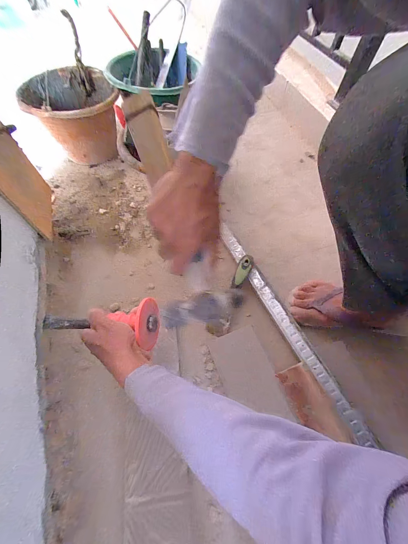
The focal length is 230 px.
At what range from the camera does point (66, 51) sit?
1.214 m

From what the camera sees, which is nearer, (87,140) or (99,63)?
(87,140)

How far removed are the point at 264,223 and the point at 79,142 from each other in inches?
21.88

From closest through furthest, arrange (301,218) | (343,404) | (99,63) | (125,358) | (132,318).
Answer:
(125,358), (132,318), (343,404), (301,218), (99,63)

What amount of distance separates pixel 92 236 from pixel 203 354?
0.390 m

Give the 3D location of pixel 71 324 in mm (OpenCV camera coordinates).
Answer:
(-212, 84, 372)

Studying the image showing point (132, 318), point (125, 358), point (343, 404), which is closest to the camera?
point (125, 358)

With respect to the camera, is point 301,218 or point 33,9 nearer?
point 301,218

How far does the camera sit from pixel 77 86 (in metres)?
0.645

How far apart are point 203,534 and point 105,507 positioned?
5.92 inches

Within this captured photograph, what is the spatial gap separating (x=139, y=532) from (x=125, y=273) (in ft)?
1.427

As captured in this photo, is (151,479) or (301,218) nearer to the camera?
(151,479)

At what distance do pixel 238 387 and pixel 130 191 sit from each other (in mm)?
563

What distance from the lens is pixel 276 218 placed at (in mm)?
627

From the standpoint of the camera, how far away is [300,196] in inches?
26.24

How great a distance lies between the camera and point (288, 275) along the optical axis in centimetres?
55.0

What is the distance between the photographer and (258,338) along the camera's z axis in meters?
0.475

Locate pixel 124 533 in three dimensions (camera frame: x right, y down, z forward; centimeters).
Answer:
(-11.3, 37.5, 33.3)

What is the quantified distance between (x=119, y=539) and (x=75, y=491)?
9.1 cm

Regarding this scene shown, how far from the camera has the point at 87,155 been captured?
674 mm

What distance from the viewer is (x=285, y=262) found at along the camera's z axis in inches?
22.11

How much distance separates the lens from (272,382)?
42.9cm

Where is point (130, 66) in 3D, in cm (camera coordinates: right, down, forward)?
(-20.6, -57.3, 64.8)
